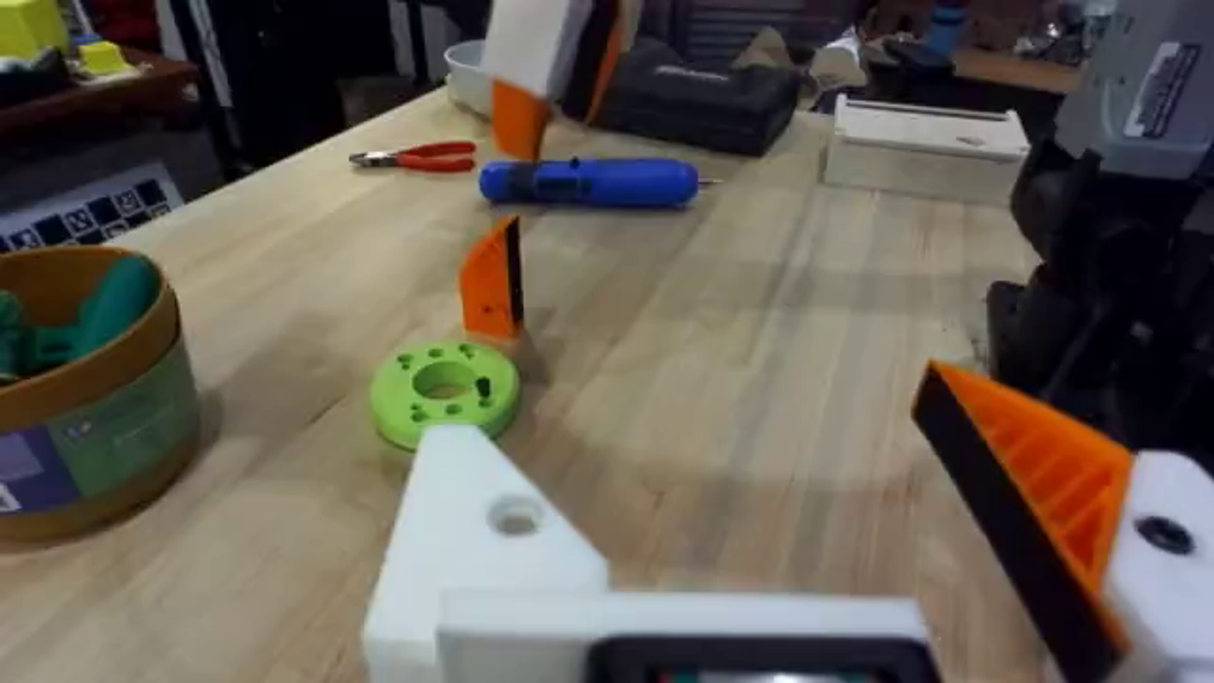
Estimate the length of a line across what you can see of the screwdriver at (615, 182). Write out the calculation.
True span ≈ 24.6 cm
Edge pixels: (480, 182), (716, 182)
Span in pixels = 716 - 480 = 236 px
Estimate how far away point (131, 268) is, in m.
0.347
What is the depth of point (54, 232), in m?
1.367
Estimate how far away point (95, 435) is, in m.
0.320
